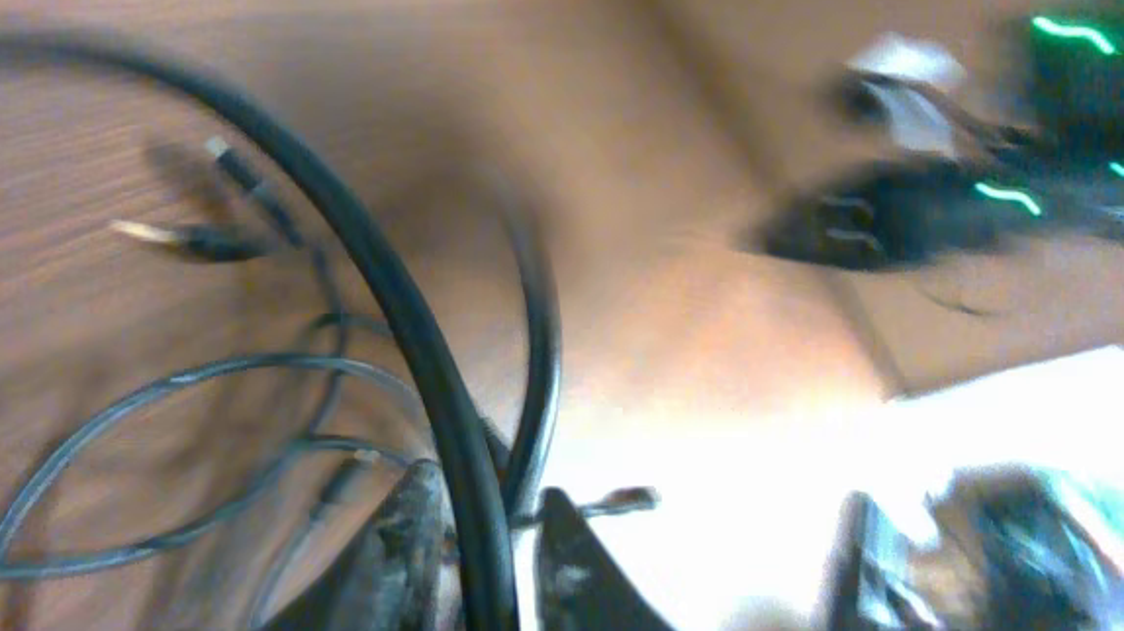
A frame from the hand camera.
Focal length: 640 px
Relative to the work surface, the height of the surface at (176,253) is 0 mm.
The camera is 261 mm above the work surface.
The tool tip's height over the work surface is 185 mm.
